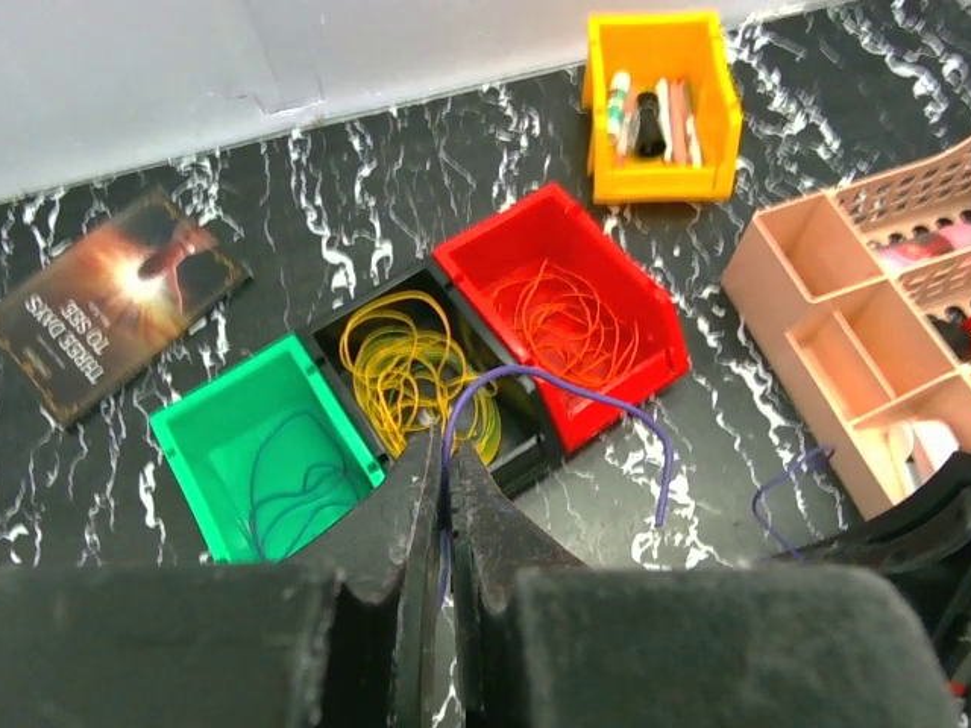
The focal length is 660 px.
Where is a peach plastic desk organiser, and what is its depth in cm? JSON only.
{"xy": [870, 372], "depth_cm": 46.4}
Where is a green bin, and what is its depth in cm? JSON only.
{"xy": [263, 420], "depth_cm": 54.1}
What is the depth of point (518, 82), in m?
0.693
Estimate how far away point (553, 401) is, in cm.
46.5
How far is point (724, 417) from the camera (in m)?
0.518
